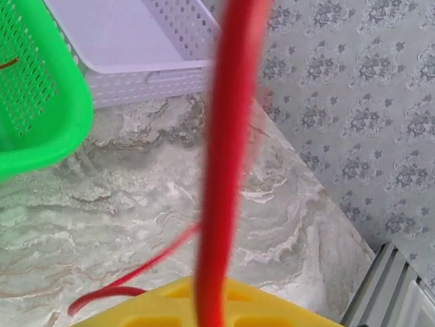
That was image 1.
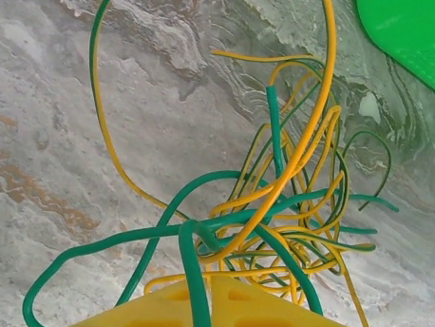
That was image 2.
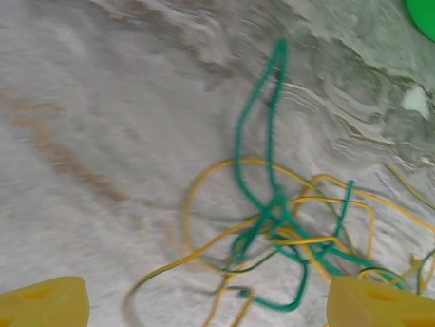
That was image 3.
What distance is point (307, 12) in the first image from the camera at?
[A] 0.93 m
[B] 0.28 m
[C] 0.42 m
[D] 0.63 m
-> [D] 0.63 m
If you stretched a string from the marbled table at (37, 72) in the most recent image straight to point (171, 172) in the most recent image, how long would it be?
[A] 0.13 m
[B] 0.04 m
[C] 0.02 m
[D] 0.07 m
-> [D] 0.07 m
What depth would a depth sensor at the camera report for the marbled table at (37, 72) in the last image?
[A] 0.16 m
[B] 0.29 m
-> [A] 0.16 m
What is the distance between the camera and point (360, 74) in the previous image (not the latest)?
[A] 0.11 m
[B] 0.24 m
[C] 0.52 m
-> [B] 0.24 m
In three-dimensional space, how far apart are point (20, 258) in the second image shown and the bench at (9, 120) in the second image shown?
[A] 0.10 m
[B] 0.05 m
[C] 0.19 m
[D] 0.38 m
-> [B] 0.05 m
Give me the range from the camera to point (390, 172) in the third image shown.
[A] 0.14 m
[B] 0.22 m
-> [B] 0.22 m
